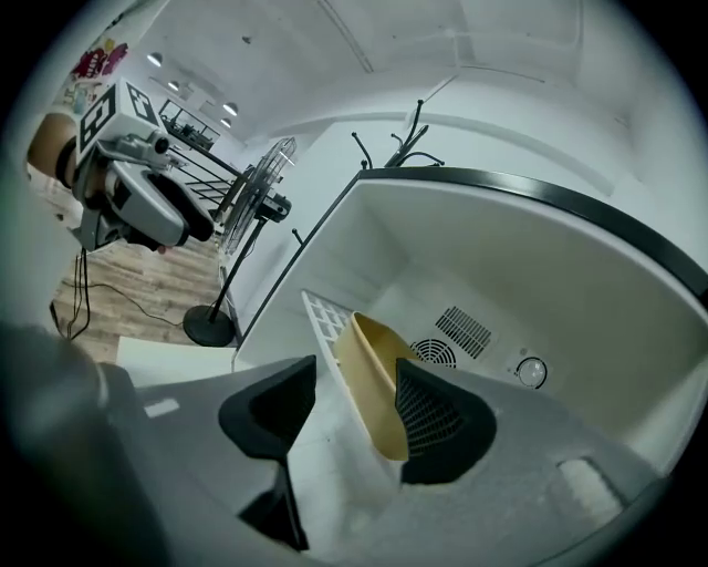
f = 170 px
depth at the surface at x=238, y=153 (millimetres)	3177
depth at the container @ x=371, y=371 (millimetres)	132
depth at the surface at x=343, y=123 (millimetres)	1327
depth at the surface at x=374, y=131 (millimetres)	1014
